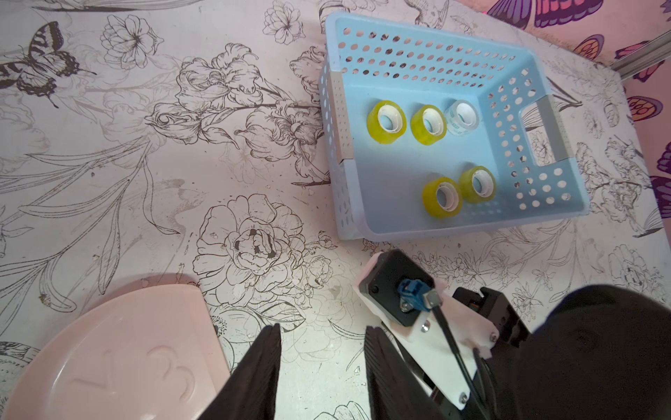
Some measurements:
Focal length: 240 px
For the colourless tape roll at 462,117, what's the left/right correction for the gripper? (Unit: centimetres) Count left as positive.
-21.0

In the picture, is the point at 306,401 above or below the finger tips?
Below

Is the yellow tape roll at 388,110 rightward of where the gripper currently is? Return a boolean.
True

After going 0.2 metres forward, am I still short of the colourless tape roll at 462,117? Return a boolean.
True

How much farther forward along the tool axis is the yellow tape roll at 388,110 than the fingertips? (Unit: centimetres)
25.9

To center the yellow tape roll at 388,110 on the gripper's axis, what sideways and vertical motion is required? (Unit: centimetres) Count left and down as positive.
(-8.2, -5.5)

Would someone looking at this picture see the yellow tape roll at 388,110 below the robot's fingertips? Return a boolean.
False

